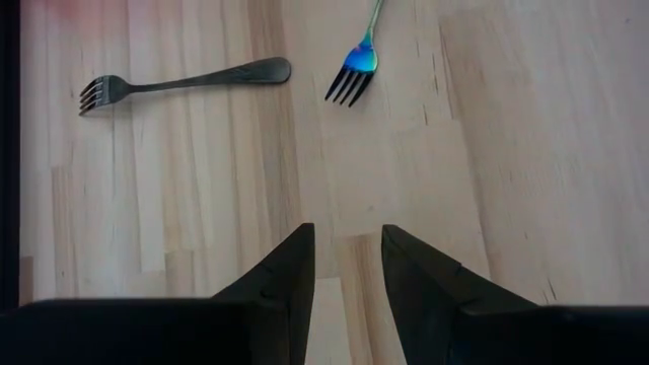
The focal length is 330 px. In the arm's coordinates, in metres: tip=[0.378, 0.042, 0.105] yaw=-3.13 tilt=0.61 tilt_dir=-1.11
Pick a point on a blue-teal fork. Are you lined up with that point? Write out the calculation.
Blue-teal fork: at (354, 70)
Going straight down, the gripper lands at: (392, 246)
Error right in the image ≈ -0.020 m
Error up in the image ≈ 0.121 m
Image right, in the arm's axes = (cos(yaw), sin(yaw)) = (cos(-3.13), sin(-3.13)) = (-1.000, -0.012)
Image up, in the arm's axes = (-sin(yaw), cos(yaw)) = (0.012, -1.000)
Move = error right × image right + error up × image up = -0.020 × (-1.000, -0.012) + 0.121 × (0.012, -1.000) = (0.021, -0.121) m
Goal = tip + move = (0.378, 0.042) + (0.021, -0.121) = (0.399, -0.079) m
Length of the move = √(0.021² + (-0.121)²) = 0.123 m
Lined up (within 0.02 m)? 0.123 ≥ 0.02, so no
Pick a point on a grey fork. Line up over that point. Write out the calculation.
Grey fork: at (183, 83)
Going straight down, the gripper lands at: (392, 246)
Error right in the image ≈ -0.162 m
Error up in the image ≈ 0.130 m
Image right, in the arm's axes = (cos(yaw), sin(yaw)) = (cos(-3.13), sin(-3.13)) = (-1.000, -0.012)
Image up, in the arm's axes = (-sin(yaw), cos(yaw)) = (0.012, -1.000)
Move = error right × image right + error up × image up = -0.162 × (-1.000, -0.012) + 0.130 × (0.012, -1.000) = (0.164, -0.128) m
Goal = tip + move = (0.378, 0.042) + (0.164, -0.128) = (0.542, -0.086) m
Length of the move = √(0.164² + (-0.128)²) = 0.208 m
Lined up already (within 0.02 m)? 0.208 ≥ 0.02, so no
